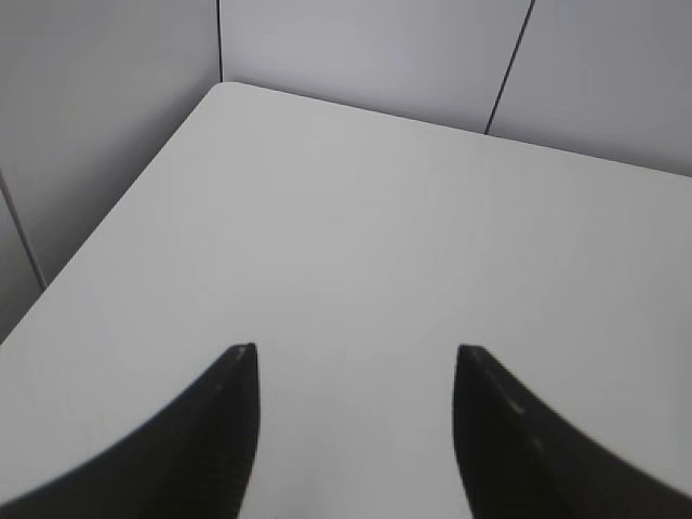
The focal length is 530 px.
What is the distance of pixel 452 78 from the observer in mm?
639

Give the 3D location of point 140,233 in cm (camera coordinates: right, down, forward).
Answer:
(-18.3, -1.0, 46.7)

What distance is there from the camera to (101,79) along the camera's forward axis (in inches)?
18.78

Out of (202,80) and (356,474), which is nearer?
(356,474)

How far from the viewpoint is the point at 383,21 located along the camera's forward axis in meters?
0.609

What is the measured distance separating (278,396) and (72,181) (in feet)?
0.910

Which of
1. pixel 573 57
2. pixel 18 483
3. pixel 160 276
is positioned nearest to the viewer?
pixel 18 483

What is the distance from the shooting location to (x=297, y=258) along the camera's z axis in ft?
1.547

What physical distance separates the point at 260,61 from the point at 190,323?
0.393 meters

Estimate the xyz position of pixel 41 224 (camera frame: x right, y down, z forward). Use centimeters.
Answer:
(-26.1, -1.7, 45.4)

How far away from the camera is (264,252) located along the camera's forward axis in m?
0.471

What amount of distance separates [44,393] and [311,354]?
7.01 inches

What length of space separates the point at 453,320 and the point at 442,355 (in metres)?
0.039

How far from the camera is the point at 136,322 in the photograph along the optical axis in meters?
0.398

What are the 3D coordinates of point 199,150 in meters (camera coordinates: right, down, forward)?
(-0.160, -0.100, 0.568)

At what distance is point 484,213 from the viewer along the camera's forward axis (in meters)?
0.560

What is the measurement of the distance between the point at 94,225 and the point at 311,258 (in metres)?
0.225

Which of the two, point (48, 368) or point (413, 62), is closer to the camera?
point (48, 368)

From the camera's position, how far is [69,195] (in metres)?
0.480

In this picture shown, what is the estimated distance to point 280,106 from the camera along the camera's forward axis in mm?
663

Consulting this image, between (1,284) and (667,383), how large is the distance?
1.771 ft

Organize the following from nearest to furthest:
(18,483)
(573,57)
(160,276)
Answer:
(18,483), (160,276), (573,57)

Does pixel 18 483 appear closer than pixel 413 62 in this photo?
Yes
